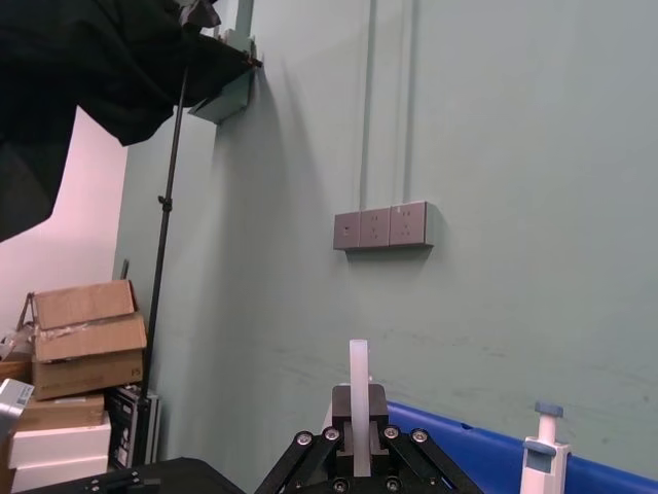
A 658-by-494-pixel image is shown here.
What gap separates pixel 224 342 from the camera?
4.528ft

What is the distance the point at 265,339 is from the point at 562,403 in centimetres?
81.1

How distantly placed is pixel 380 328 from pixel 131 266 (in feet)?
5.94

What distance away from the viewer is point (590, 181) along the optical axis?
2.057 ft

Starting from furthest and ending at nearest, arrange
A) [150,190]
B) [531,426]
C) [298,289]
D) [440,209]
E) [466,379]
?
[150,190] > [298,289] > [440,209] > [466,379] > [531,426]

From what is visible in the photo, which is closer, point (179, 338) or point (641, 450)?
point (641, 450)

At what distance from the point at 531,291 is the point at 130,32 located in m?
1.16

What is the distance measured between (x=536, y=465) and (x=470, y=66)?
75.7 centimetres

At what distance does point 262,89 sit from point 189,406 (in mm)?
1186

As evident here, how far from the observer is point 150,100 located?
1.19 meters

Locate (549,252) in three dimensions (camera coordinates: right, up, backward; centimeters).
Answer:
(35.4, 0.2, -65.9)

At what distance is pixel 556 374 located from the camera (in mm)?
630

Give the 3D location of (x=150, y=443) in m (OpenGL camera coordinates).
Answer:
(-0.730, -0.758, -1.606)

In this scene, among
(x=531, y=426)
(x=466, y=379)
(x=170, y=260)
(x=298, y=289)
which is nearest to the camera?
(x=531, y=426)

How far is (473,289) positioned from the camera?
0.75m

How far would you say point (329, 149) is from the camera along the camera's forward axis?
1.09 m

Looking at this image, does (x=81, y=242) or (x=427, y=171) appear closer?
(x=427, y=171)

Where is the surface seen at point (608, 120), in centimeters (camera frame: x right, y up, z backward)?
(42.4, 20.5, -61.9)

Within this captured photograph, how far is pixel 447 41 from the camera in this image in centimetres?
84.9

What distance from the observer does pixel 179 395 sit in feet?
5.21

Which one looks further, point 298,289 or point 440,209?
point 298,289

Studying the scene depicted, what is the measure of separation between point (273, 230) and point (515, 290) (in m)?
0.75

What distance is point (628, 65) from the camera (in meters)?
0.61
